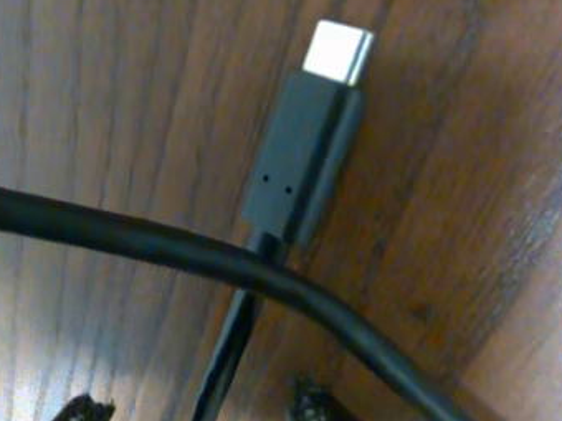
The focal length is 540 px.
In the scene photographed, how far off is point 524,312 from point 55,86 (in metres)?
0.086

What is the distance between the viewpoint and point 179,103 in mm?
89

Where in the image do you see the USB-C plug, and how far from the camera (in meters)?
(308, 132), 0.080 meters

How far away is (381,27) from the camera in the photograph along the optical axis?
0.078 m

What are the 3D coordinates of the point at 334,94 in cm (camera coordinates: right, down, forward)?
(0.7, -1.6, 7.8)

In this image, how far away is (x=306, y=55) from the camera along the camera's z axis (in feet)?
0.267

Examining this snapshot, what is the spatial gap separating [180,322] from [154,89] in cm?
4.4

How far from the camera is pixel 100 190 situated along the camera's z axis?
0.324 feet

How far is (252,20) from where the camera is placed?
8.3 centimetres

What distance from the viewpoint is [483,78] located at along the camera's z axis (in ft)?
0.250

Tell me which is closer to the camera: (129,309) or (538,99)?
(538,99)

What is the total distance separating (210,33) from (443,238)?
47 mm

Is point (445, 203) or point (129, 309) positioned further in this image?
point (129, 309)

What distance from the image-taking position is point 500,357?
0.085 meters

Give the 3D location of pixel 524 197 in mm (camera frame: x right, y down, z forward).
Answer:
(32, -2, 78)

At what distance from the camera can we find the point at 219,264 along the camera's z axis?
77 millimetres

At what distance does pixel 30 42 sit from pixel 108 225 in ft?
0.160
